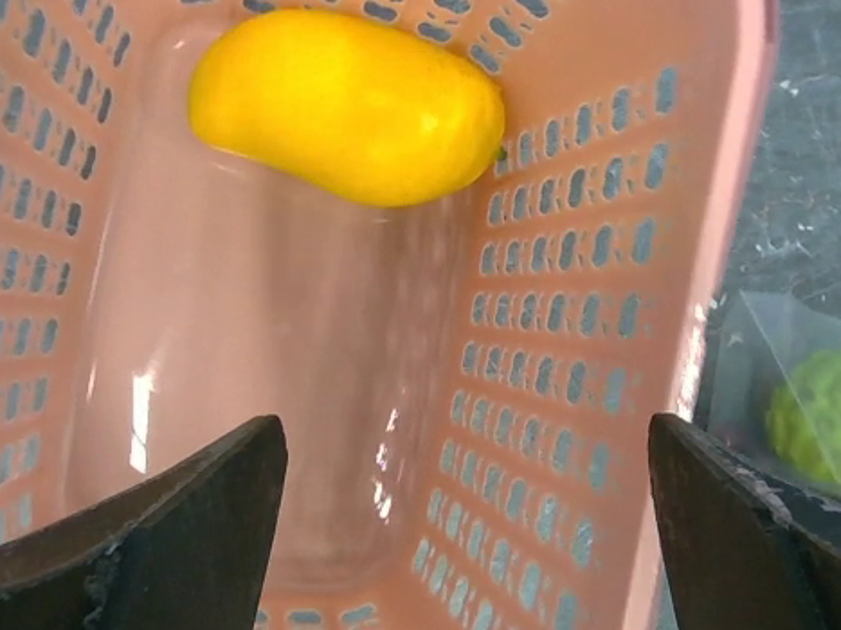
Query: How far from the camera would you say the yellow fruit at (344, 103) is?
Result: 252 millimetres
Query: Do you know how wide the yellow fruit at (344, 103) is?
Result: 64 millimetres
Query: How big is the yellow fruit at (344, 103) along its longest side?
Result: 113 millimetres
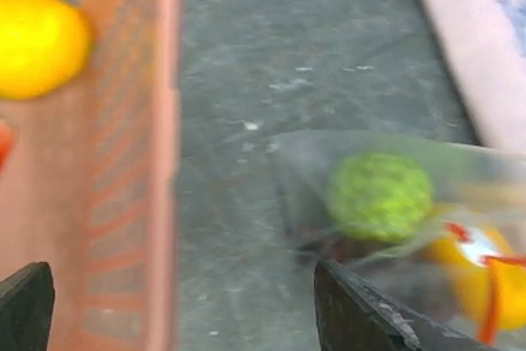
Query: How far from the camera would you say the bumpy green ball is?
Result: 385 millimetres
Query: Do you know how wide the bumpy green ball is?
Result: 73 millimetres
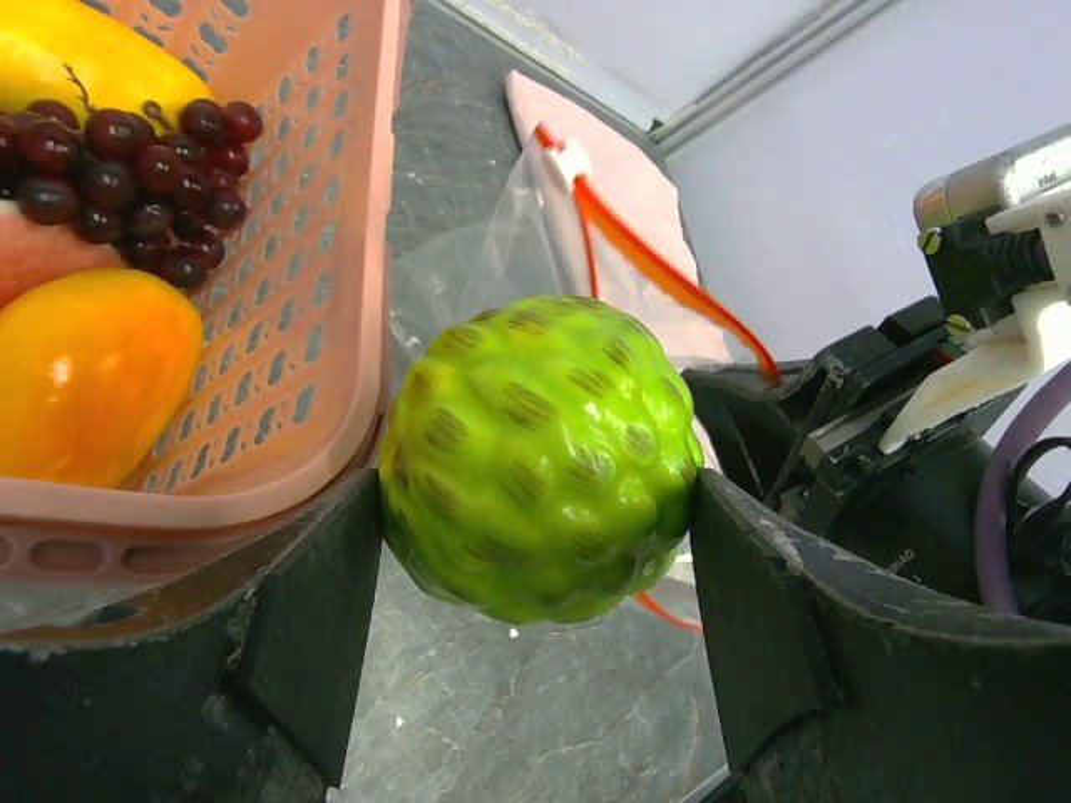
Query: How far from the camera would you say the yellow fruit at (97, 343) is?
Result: 228 millimetres
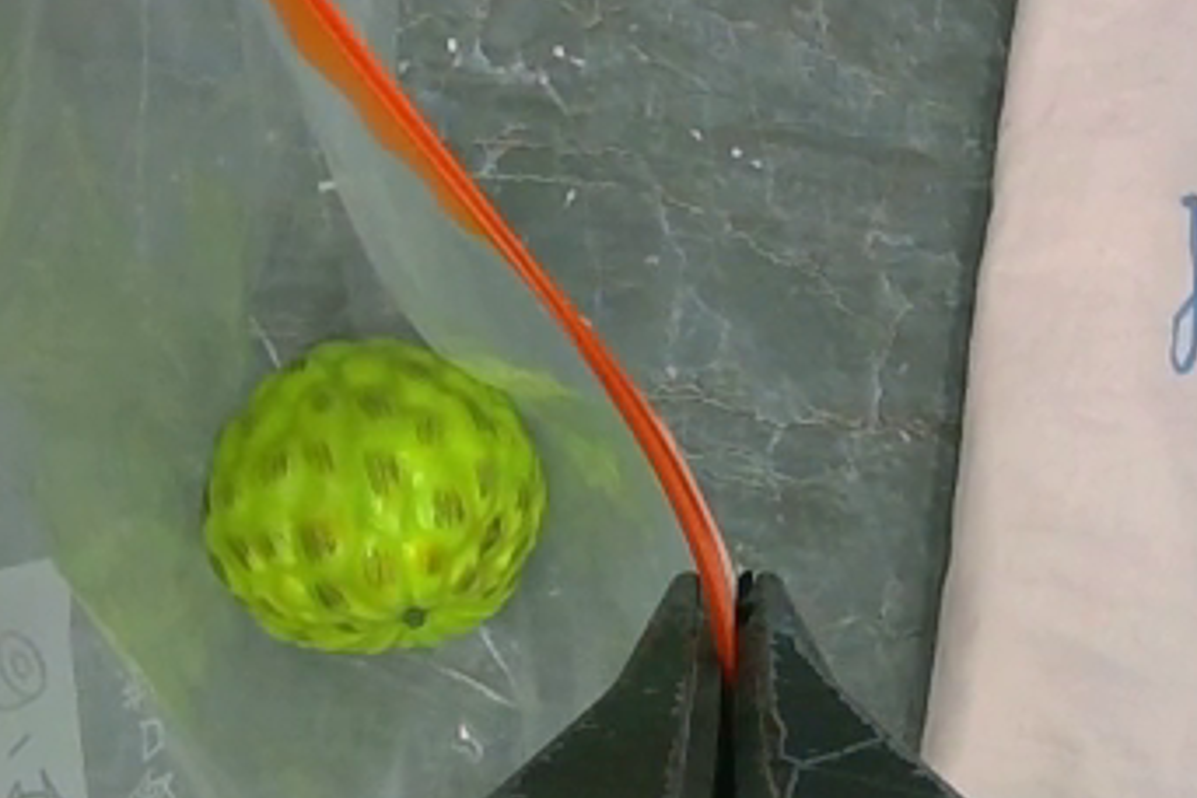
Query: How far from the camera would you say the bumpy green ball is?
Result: 302 millimetres
